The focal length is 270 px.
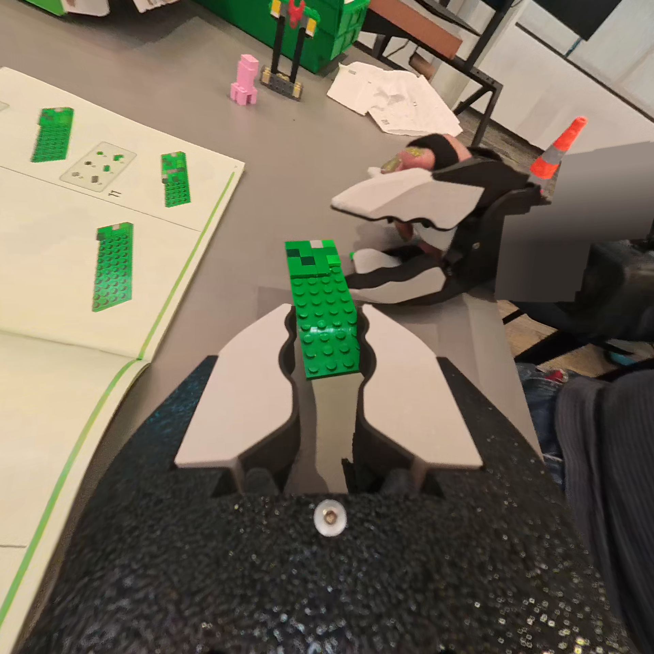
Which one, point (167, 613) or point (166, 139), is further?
point (166, 139)

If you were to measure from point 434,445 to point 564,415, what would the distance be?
0.31 m

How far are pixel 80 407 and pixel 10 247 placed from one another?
0.11 m

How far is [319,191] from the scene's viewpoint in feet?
0.92

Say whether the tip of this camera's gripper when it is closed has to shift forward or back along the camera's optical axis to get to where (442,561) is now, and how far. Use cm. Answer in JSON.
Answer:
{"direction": "back", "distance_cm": 10.0}

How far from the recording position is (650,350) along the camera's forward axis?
1.71m

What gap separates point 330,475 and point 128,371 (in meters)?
0.12

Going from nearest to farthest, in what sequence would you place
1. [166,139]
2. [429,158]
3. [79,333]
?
[79,333] < [429,158] < [166,139]

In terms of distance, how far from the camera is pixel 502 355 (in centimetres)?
25.7

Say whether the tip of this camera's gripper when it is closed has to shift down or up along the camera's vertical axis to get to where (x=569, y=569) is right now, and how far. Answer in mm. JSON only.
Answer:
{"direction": "down", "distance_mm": 50}

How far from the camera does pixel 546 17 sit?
8.936 feet

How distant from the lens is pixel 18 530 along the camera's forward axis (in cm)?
9.6

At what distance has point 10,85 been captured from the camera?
0.659 feet

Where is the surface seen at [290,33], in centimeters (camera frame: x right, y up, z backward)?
(-5.4, 42.9, -40.1)

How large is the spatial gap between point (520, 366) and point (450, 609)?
0.42 metres

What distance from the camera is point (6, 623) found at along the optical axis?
89 mm

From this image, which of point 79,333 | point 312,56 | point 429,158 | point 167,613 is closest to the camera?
point 167,613

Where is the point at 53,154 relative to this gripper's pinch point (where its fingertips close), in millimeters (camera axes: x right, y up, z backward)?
(-187, 109, -43)

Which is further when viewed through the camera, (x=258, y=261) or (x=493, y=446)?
(x=258, y=261)

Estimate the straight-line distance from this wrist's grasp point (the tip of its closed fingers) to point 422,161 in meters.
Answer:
0.12

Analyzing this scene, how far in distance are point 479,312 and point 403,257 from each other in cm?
11.4

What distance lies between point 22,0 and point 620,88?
5081 mm

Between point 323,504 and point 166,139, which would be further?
point 166,139

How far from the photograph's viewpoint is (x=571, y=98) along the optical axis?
311.4 cm

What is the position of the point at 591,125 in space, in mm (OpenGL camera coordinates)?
(3141, 2392, -3263)

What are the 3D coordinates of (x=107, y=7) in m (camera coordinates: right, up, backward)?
(-0.224, 0.327, -0.280)

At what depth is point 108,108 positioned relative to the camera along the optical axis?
230 mm
